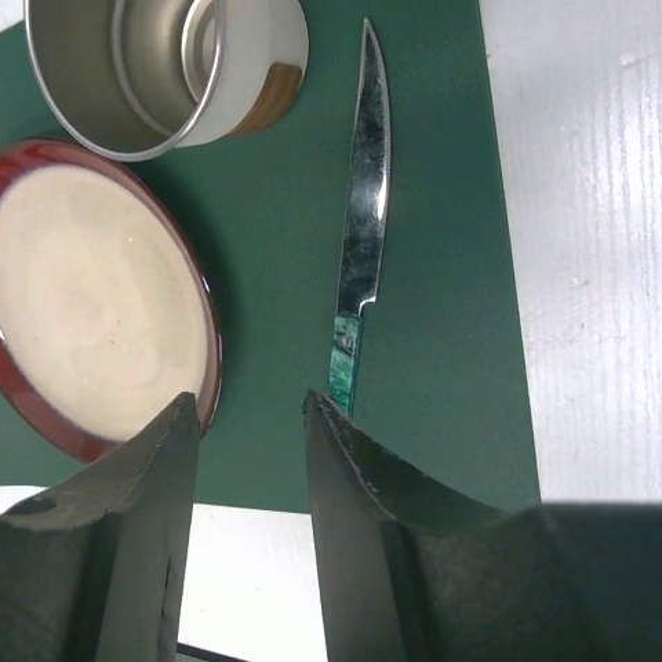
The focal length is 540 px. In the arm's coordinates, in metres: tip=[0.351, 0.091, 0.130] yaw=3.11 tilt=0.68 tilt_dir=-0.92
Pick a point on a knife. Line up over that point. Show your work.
Knife: at (370, 155)
Spot straight below the gripper: (368, 295)
Offset right in the picture ≈ -0.003 m
Offset up in the picture ≈ 0.060 m
Picture right, in the arm's axes = (cos(yaw), sin(yaw)) = (cos(3.11), sin(3.11)) = (-1.000, 0.032)
Picture up, in the arm's axes = (-sin(yaw), cos(yaw)) = (-0.032, -1.000)
Move = offset right · picture right + offset up · picture up = -0.003 · (-1.000, 0.032) + 0.060 · (-0.032, -1.000) = (0.001, -0.060) m
New position = tip + move = (0.351, 0.091) + (0.001, -0.060) = (0.352, 0.031) m
Length of the move = √(0.001² + (-0.060)²) = 0.060 m
Lined up already (within 0.02 m)? 0.060 ≥ 0.02, so no
